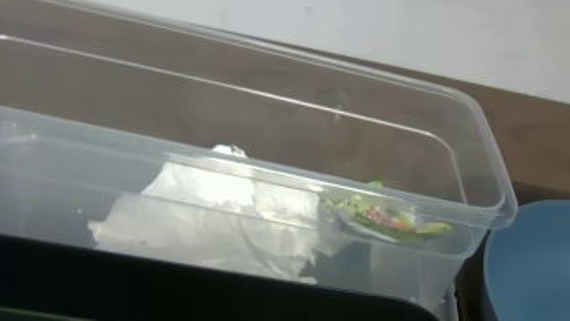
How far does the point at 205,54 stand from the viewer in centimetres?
34.3

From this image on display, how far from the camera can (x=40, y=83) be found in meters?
0.366

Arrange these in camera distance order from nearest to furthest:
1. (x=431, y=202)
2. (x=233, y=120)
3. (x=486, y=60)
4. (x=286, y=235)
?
(x=431, y=202) < (x=286, y=235) < (x=233, y=120) < (x=486, y=60)

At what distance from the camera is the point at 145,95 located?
1.198ft

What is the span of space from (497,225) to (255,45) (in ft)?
0.597

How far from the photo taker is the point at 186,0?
586 mm

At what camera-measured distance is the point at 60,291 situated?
0.876 feet

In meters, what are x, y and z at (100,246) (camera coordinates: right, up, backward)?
(-0.091, -0.043, -0.277)

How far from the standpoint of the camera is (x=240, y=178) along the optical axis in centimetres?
23.8

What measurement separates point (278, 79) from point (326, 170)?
77mm

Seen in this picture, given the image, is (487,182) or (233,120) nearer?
(487,182)

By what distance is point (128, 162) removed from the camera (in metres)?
0.240

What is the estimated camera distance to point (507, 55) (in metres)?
0.592

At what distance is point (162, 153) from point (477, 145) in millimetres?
171

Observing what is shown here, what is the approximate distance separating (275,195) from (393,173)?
0.153 meters

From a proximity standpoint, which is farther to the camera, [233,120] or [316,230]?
[233,120]

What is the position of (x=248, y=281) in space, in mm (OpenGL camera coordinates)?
(-17, -58, -261)

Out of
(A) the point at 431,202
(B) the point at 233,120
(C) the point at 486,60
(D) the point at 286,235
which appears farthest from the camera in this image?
(C) the point at 486,60

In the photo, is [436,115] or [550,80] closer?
[436,115]

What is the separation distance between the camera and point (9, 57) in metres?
0.355

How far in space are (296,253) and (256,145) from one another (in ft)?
0.435

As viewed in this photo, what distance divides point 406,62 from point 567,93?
0.200m

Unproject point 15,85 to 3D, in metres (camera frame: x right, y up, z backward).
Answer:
(-0.172, 0.048, -0.366)
